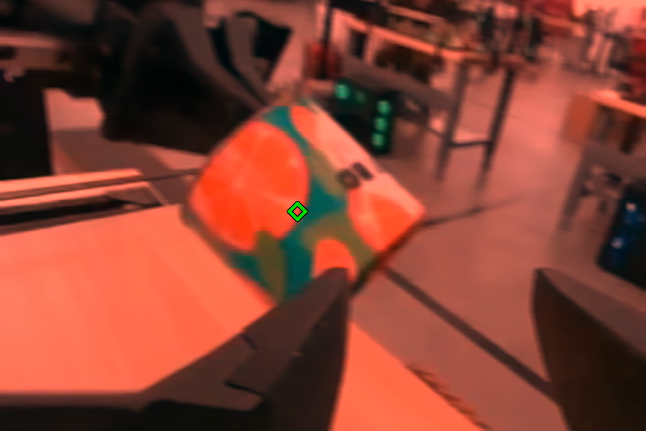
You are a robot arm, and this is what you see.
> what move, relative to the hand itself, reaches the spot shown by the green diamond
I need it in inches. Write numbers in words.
two inches to the left, then zero inches up, then two inches forward
